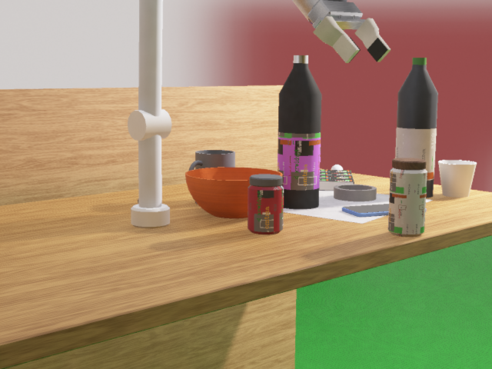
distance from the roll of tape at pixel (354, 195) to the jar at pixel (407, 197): 0.36 m
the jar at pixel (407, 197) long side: 0.13 m
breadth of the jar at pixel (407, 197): 0.06 m
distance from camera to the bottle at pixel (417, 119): 1.69 m
